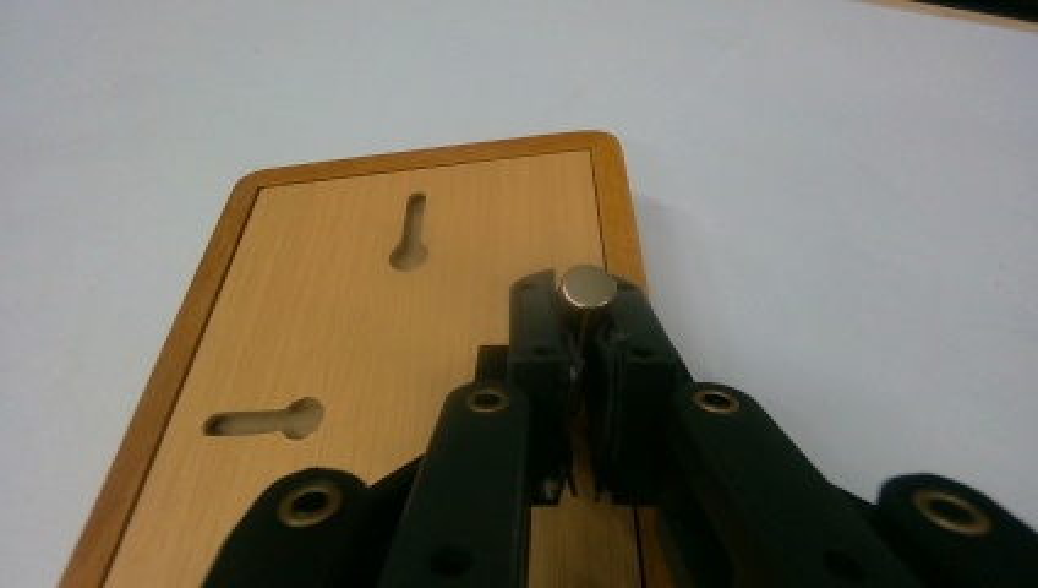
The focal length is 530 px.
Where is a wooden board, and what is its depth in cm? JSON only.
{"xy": [307, 324], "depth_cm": 11.7}
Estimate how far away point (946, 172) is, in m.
0.18
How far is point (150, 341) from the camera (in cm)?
16.0
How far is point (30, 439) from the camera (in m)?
0.14
